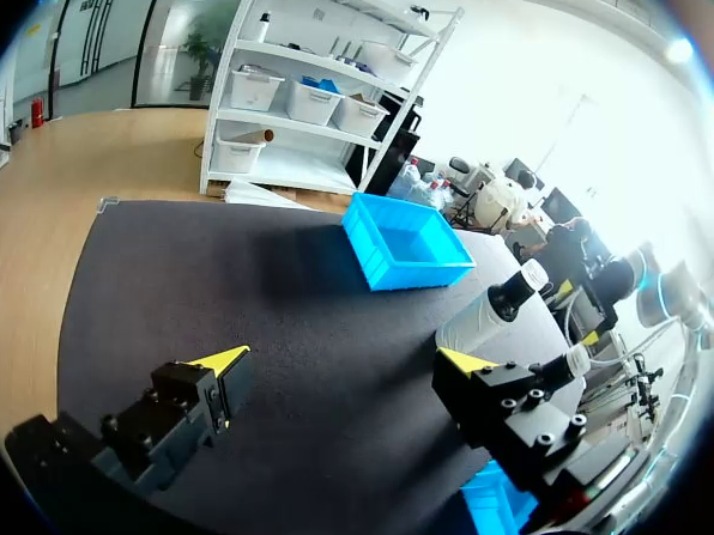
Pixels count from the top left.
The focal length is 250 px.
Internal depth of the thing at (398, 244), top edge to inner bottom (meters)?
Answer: 0.066 m
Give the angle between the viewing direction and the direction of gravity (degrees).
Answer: 49°
